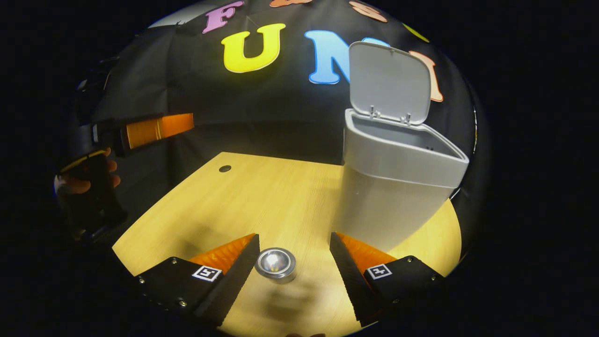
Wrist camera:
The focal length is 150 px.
Find the distance between the table at column 225, row 206 and the camera. Answer in cm. Use a full sentence. Answer: The camera's distance to the table at column 225, row 206 comes out to 38.2 centimeters.
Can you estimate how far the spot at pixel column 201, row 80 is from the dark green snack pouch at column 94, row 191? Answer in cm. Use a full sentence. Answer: There isn't a dark green snack pouch in this view.
How far from the camera would you say the spot at pixel column 400, row 155 is? Answer in cm. Use a full sentence. Answer: In camera coordinates, the spot at pixel column 400, row 155 has a depth of 12.2 centimeters.
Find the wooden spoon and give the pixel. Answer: I can't answer that: there isn't a wooden spoon in the photo.
